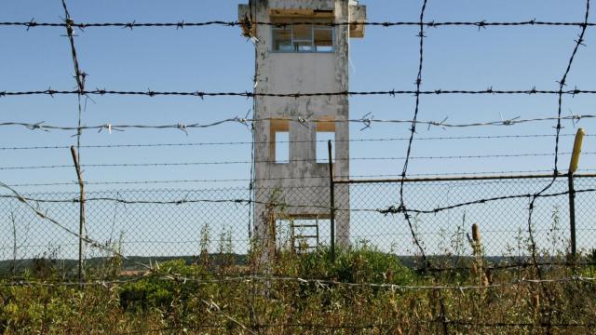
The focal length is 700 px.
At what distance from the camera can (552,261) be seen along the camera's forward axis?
6.39 m

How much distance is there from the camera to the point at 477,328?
175 inches

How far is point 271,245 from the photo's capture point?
191 inches

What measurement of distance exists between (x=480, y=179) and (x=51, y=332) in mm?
5774

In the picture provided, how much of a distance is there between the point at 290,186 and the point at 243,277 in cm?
1208

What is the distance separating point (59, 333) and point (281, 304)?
1847 mm

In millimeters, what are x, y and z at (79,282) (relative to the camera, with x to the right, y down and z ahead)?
(-1206, 635, 3871)

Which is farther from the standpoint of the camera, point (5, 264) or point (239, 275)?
point (5, 264)

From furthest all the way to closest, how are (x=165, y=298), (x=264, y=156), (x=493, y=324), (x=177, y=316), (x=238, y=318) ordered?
(x=264, y=156)
(x=165, y=298)
(x=177, y=316)
(x=238, y=318)
(x=493, y=324)

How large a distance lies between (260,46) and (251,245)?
506 inches

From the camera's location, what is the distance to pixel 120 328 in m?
5.47

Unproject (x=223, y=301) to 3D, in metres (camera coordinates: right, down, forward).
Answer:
(-0.57, 1.04, 5.43)

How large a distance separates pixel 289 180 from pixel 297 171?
0.29m

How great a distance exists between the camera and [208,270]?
6988mm

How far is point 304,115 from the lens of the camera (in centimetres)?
1634

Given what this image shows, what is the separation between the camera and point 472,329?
171 inches

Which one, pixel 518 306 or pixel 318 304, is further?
pixel 318 304

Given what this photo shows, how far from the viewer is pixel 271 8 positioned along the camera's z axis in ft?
57.0

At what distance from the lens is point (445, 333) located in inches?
164

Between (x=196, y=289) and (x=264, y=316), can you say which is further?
(x=196, y=289)

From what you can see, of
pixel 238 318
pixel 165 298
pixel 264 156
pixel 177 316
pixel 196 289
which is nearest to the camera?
pixel 238 318

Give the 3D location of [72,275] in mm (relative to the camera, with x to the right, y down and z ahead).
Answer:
(-2734, 1314, 8484)

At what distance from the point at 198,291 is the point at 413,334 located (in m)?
3.05
